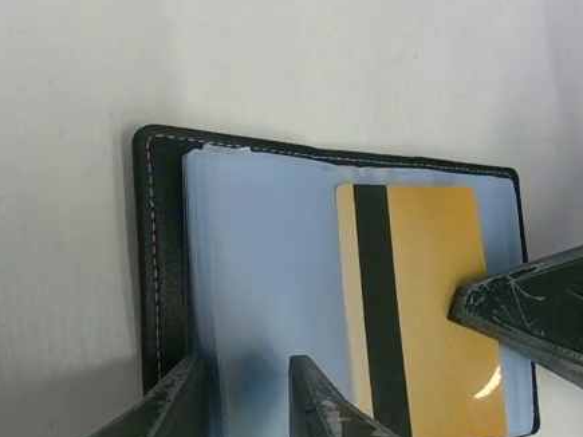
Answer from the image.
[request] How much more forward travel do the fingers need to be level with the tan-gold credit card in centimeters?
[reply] 2.2
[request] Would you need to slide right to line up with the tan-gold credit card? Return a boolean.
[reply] true
